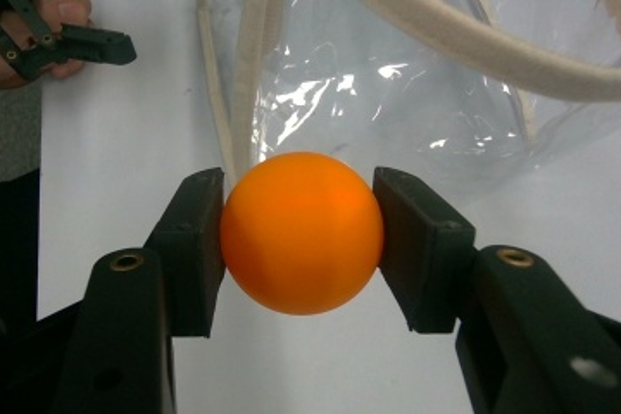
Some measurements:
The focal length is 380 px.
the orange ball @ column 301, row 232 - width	40 mm.
